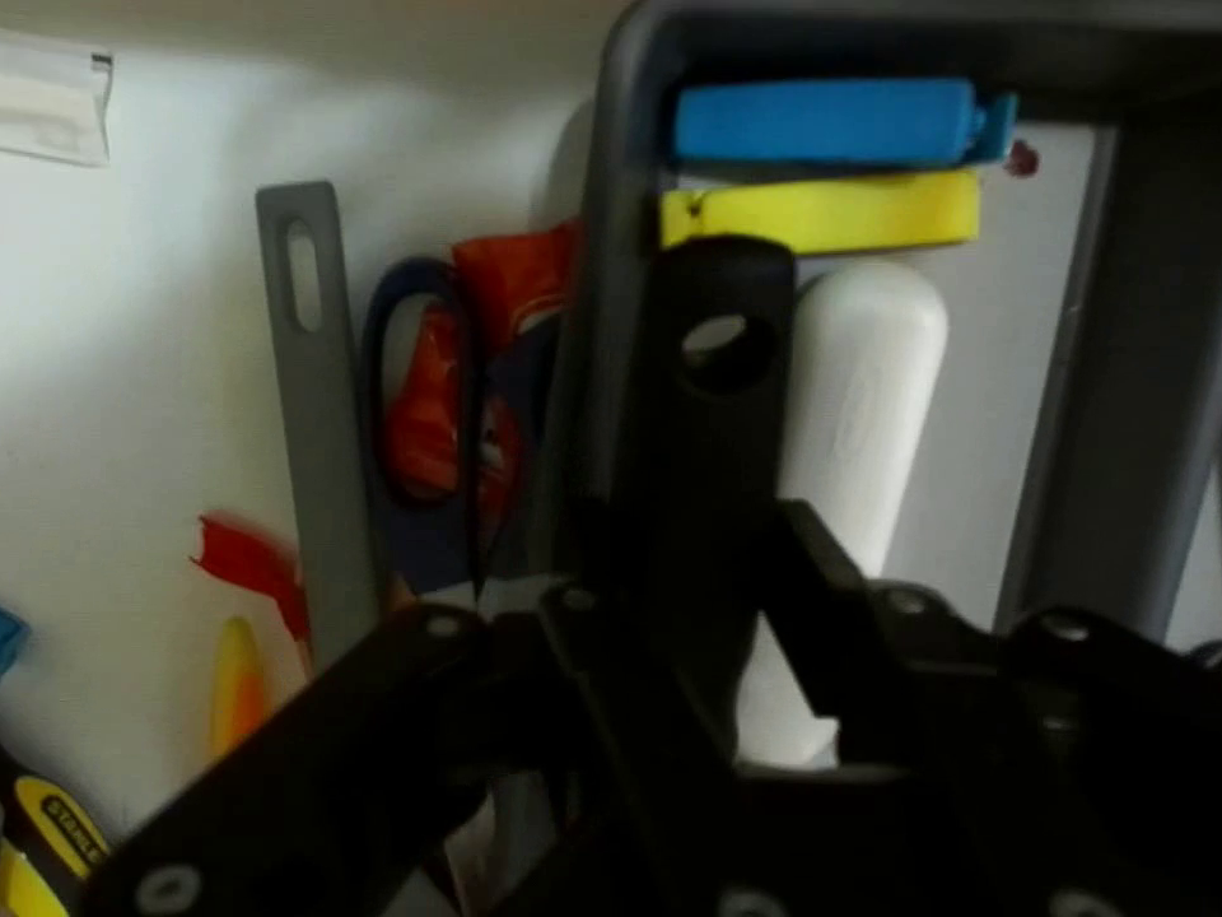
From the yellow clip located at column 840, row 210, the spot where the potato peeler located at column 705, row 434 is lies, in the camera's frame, 3.3 cm to the left, 4.5 cm down and 3.2 cm back.
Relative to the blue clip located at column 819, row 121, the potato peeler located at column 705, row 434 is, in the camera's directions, 2.4 cm to the left, 5.7 cm down and 1.7 cm back.
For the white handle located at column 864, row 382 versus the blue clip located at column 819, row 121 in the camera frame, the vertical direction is down.
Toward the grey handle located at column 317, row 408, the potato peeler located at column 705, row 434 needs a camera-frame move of 7.9 cm to the left, 0.9 cm up and 7.5 cm forward.
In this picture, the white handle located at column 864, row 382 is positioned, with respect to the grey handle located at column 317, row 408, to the right.
